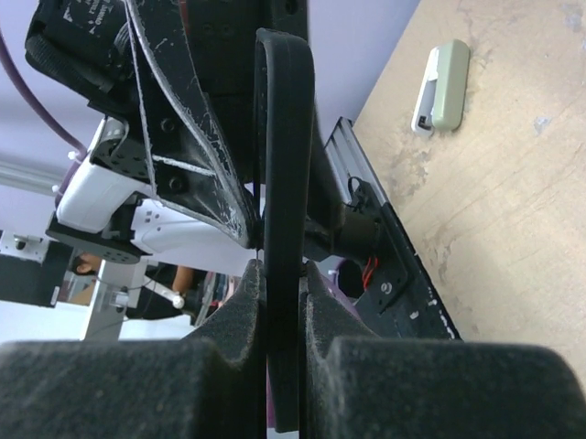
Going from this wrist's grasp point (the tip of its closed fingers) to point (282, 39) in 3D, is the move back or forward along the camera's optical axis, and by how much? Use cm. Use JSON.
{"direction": "back", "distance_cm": 5.0}

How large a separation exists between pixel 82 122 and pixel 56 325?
258.6 cm

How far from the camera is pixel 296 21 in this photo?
0.649 feet

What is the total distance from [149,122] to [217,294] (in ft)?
3.728

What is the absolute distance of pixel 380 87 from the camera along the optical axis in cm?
63.5

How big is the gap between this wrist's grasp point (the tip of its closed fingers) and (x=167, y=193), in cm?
8.7

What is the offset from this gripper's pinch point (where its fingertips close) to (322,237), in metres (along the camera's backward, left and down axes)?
(-0.303, -0.037, 0.003)

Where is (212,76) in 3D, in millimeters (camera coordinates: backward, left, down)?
(-203, 41, -73)

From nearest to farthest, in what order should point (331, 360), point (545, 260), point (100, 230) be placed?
point (331, 360), point (545, 260), point (100, 230)

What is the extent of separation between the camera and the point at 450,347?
0.112 feet

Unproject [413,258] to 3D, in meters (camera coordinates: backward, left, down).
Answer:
(-0.453, -0.137, 0.044)

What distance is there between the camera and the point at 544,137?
336 millimetres

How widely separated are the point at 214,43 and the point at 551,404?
0.204 metres

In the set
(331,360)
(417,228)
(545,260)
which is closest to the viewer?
(331,360)

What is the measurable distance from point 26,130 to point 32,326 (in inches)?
100.65

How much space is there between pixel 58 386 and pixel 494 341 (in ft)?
1.201

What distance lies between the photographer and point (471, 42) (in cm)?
45.4

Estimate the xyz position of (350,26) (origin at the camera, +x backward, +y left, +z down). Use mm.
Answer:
(-623, -89, -302)

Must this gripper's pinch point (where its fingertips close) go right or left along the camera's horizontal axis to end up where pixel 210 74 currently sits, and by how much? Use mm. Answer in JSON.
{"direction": "left", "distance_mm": 39}

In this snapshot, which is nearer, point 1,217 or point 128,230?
point 128,230

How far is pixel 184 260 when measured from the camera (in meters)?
1.086

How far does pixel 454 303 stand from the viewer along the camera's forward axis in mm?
385

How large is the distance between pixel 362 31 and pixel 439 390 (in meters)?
0.680

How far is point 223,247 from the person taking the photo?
1.040m

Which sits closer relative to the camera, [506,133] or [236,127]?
[236,127]

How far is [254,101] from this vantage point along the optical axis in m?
0.211

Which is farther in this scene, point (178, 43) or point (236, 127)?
point (236, 127)
